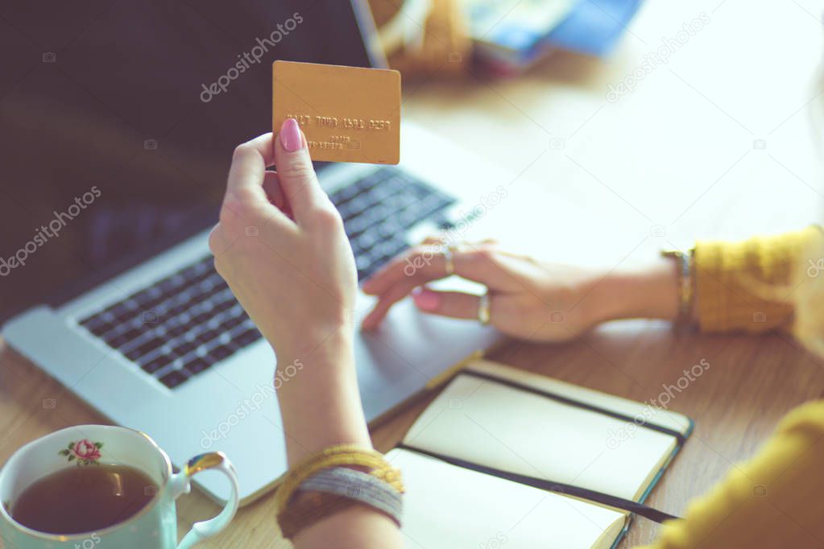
Operator: Estimate depth: the gold credit card at column 339, row 110.
A) 0.762 m
B) 0.381 m
C) 0.191 m
Robot: A)
Operator: Could you figure out which of the black elastic band on notebook at column 552, row 487 and the laptop keyboard at column 215, row 315 is farther away?
A) the black elastic band on notebook
B) the laptop keyboard
Robot: B)
Operator: Please work out how wide the black elastic band on notebook at column 552, row 487 is.
Robot: 0.005 m
Operator: If you measured from the camera, would the woven fabric bracelet at column 335, row 461 or the blank notebook page at column 544, row 435 be closer?
A) the woven fabric bracelet
B) the blank notebook page
Robot: A)
Operator: In the real world, how wide is the gold credit card at column 339, row 110?
A) 0.083 m
B) 0.165 m
Robot: A)
Operator: Can you measure the laptop keyboard at column 215, row 315 to the woven fabric bracelet at column 335, row 461?
A) 0.080 m
B) 0.134 m
C) 0.225 m
Robot: C)
